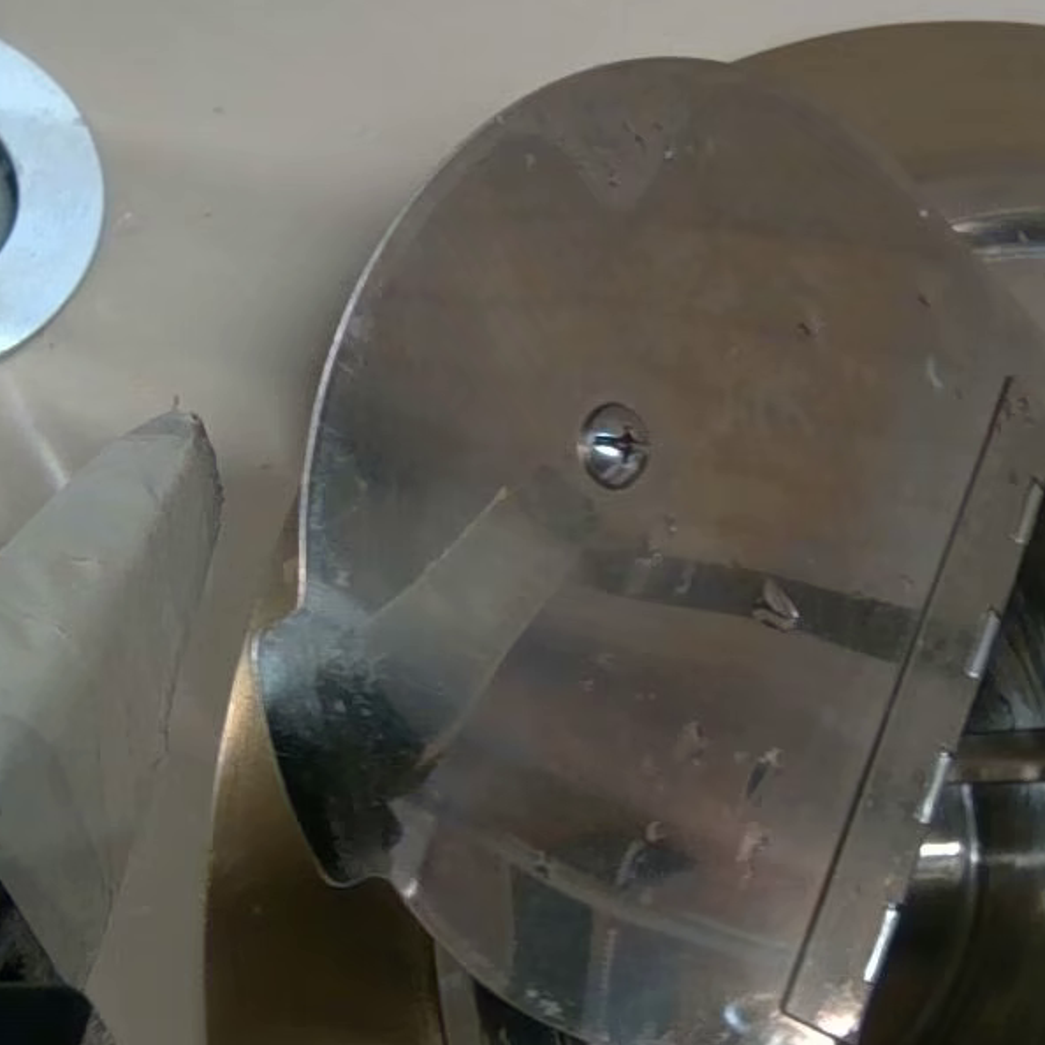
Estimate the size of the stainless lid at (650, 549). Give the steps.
Actual span: about 13.1 cm
Opposite edges: (482, 984), (822, 110)
Span in the image = sqrt((822 - 482)^2 + (984 - 110)^2) = 938 px
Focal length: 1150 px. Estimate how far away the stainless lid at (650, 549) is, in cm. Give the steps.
Depth = focal length * actual span / span in the image = 1150 * 13.1 / 938 = 16.1 cm
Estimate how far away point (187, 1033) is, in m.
0.153
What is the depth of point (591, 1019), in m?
0.149
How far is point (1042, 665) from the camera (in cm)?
19.6
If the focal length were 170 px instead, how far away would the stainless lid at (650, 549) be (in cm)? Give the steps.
Depth = focal length * actual span / span in the image = 170 * 13.1 / 938 = 2.4 cm
